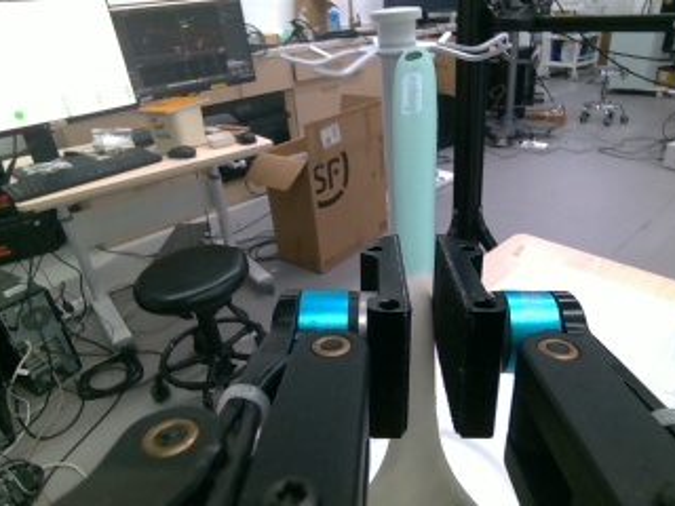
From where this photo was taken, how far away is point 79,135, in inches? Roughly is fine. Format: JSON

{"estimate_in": 75}

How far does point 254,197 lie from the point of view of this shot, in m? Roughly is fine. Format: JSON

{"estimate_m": 2.98}

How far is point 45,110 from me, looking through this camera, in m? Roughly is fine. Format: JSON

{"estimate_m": 1.46}

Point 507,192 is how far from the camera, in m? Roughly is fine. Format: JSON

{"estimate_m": 2.72}

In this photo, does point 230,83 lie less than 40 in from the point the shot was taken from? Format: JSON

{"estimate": false}

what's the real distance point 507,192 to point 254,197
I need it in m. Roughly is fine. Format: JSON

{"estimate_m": 1.59}

